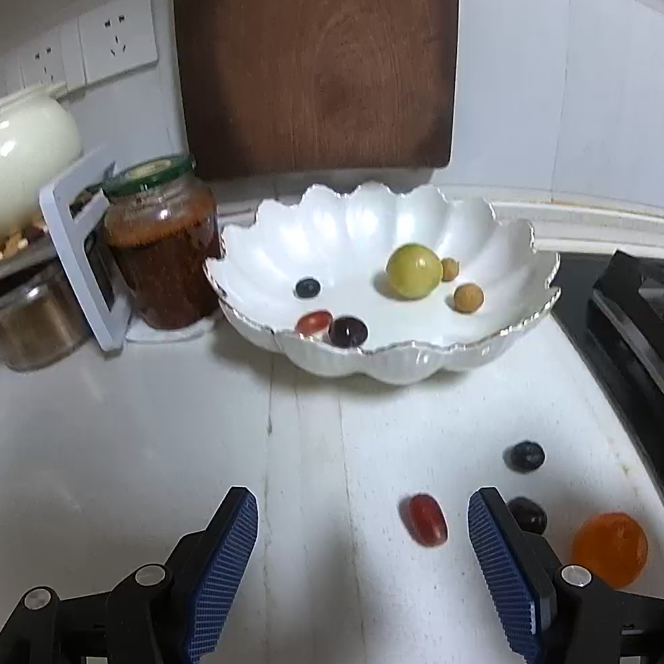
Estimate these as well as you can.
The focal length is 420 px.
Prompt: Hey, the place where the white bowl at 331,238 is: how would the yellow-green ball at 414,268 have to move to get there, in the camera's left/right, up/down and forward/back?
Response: Left 75mm, up 56mm and forward 78mm

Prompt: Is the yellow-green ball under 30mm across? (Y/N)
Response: N

